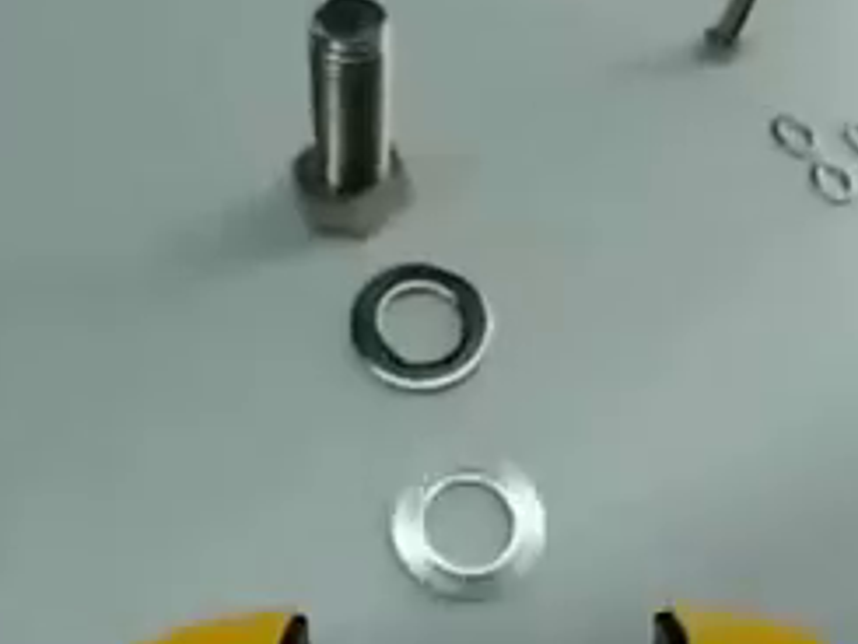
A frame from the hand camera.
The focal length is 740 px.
Input: in the picture, is the silver washer @ (467, 582) down or up relative to the black washer @ (411, 278)?
Output: down
Input: Does the black washer @ (411, 278) measure wider than 8 centimetres? Write 1 for yes and 0 for no.
Output: 0
